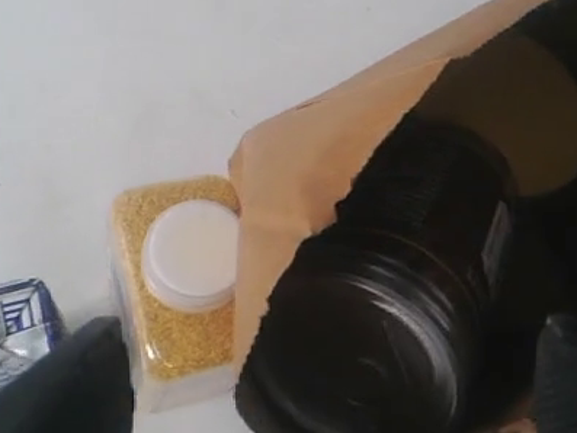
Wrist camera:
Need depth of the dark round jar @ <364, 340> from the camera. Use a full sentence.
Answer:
The estimated depth of the dark round jar @ <364, 340> from the camera is 22.6 centimetres.
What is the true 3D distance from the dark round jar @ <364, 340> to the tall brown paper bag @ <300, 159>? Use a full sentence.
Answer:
Taking depth into account, the dark round jar @ <364, 340> and the tall brown paper bag @ <300, 159> are 6.1 centimetres apart.
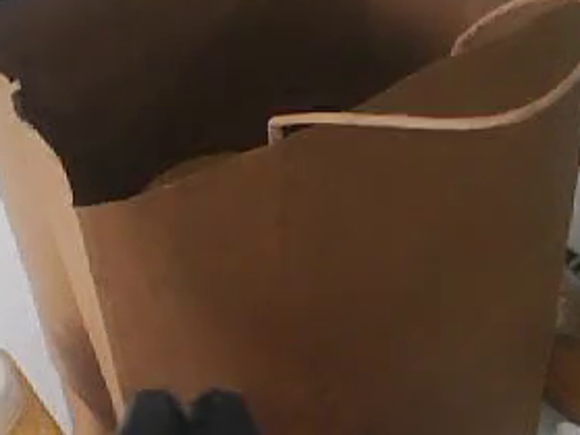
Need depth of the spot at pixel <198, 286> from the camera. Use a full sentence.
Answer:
The estimated depth of the spot at pixel <198, 286> from the camera is 34.1 centimetres.
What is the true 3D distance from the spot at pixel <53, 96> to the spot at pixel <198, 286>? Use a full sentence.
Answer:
Taking depth into account, the spot at pixel <53, 96> and the spot at pixel <198, 286> are 14.9 centimetres apart.
